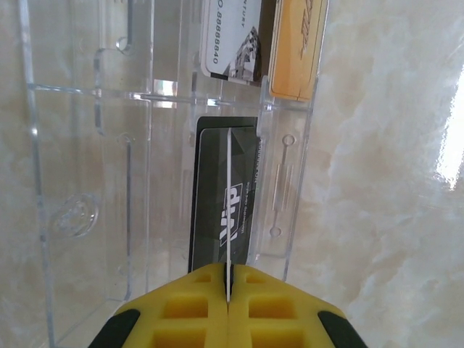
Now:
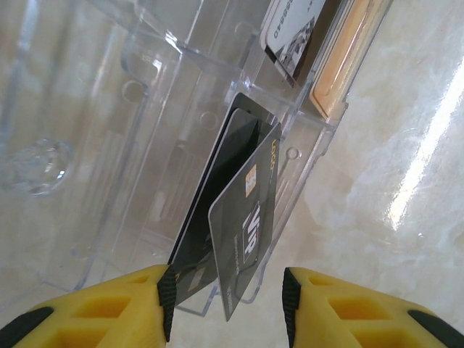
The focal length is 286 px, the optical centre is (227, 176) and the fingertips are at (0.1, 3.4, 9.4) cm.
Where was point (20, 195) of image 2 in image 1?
[67, 240]
